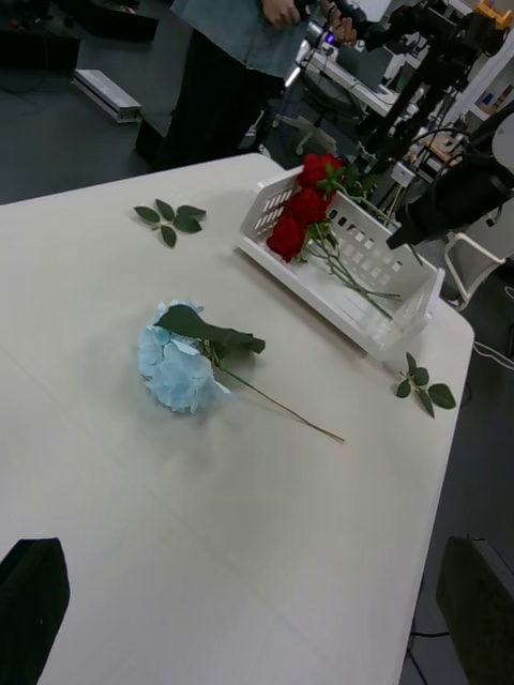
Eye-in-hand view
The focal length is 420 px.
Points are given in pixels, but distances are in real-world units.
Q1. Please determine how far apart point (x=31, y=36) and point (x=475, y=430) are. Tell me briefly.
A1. About 313.3 cm apart.

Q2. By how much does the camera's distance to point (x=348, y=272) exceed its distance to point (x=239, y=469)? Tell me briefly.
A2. 38.7 cm.

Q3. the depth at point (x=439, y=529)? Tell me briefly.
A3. 166.5 cm.

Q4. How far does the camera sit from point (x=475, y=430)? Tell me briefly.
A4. Looks like 220.1 cm.

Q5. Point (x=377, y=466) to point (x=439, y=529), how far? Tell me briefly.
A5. Around 134.7 cm, point to point.

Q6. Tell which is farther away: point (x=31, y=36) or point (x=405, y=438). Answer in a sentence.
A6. The farther one is point (x=31, y=36).

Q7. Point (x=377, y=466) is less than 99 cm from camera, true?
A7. yes

